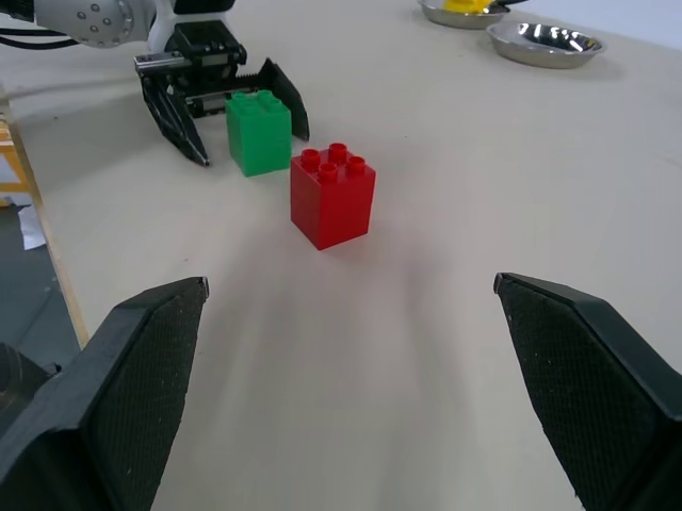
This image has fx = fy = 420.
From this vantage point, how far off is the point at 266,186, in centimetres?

It's 25.7 centimetres away.

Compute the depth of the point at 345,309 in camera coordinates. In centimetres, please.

Roughly 18.4 centimetres from the viewpoint.

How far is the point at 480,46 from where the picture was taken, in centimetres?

54.5 centimetres from the camera.

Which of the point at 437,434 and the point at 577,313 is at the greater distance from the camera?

The point at 437,434 is more distant.

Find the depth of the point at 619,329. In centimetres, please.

It's roughly 6.9 centimetres from the lens.

